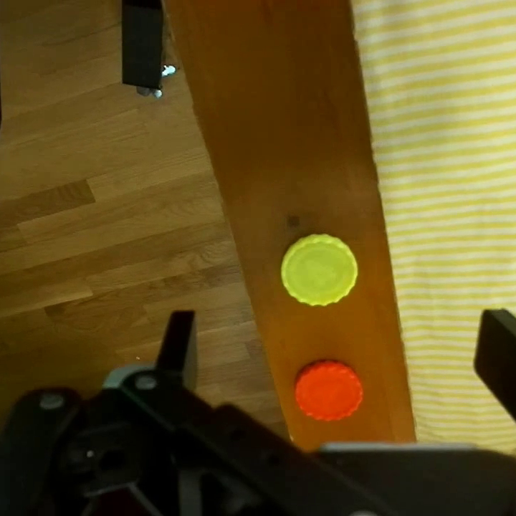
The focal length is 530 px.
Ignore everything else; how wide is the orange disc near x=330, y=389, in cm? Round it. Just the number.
3

